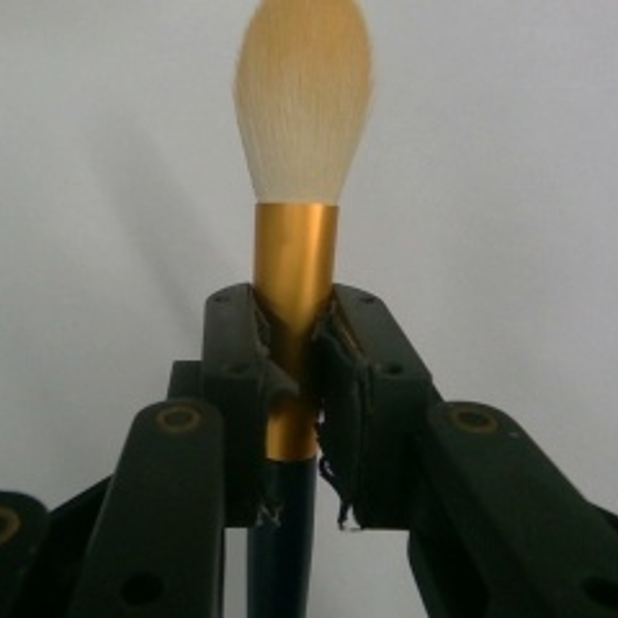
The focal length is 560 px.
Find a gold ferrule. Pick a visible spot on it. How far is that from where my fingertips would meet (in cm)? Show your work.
Where the fingertips would meet: pixel (282, 341), depth ≈ 11.2 cm
Gold ferrule: pixel (294, 225), depth ≈ 8.5 cm
Forward = object depth − fingertip depth = 8.5 − 11.2 = -2.7 cm
Right of the fingertips ≈ 0.0 cm
Down from the fingertips ≈ -1.9 cm
Straight-line distance = √(forward² + right² + down²) = √((-2.7)² + 0.0² + (-1.9)²) = 3.3 cm
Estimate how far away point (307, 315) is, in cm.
8.8
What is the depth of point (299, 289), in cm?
8.7
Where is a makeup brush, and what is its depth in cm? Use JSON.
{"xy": [305, 57], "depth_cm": 7.9}
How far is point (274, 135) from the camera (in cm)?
8.3
